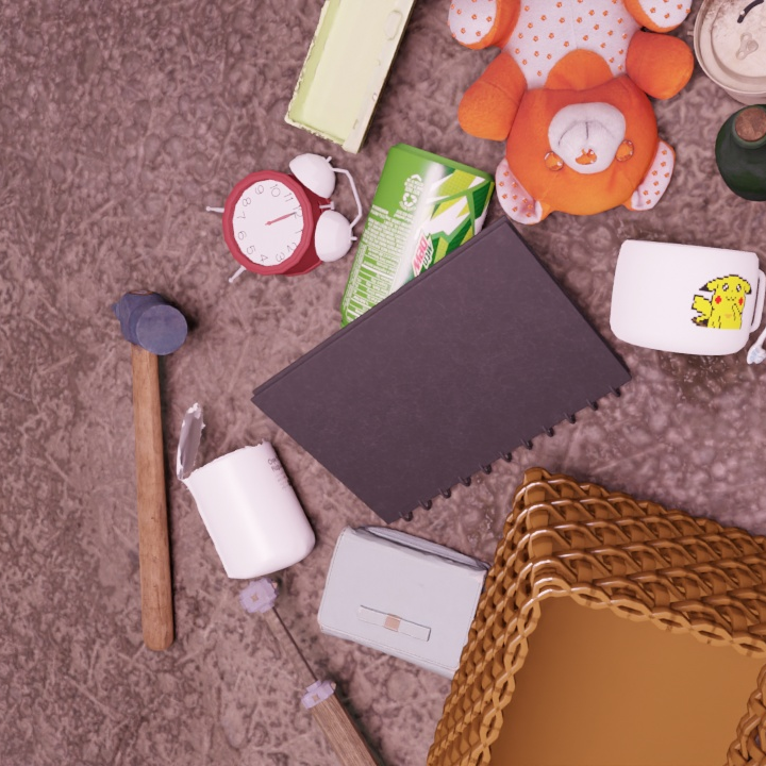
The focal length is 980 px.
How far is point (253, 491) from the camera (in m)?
0.77
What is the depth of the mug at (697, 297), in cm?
66.7
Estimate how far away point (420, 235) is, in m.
0.69
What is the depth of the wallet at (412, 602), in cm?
78.3
